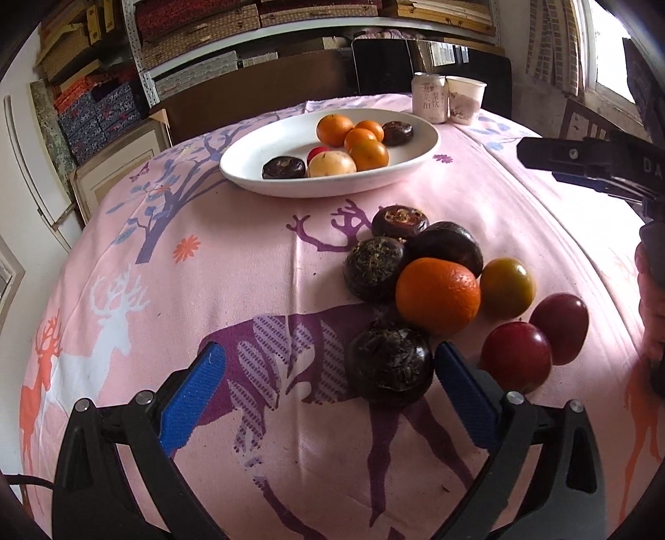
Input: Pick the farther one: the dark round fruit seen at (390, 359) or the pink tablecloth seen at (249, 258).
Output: The pink tablecloth.
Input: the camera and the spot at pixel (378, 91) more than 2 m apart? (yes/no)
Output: No.
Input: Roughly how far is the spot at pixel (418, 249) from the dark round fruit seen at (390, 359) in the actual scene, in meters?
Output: 0.069 m.
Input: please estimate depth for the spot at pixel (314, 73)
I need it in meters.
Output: 0.861 m.
